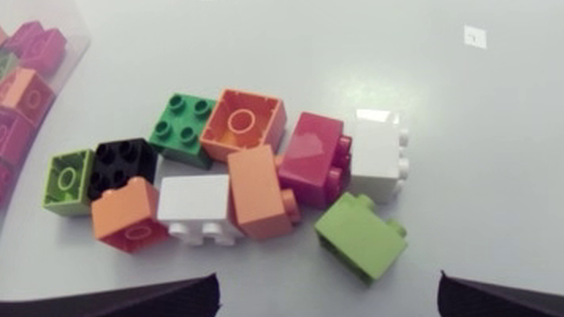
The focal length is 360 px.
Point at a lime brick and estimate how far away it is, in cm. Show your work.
Location: (362, 235)
Endpoints: (329, 206), (393, 263)
Size in pixels = sqrt((393 - 329)^2 + (263 - 206)^2) = 86 px
Actual size: about 3.2 cm
Distance from the camera = focal length * actual size / size in pixels = 360 * 3.2 / 86 = 13.4 cm
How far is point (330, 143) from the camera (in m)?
0.15
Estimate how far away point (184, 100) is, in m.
0.17
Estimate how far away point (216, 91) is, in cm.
19.9
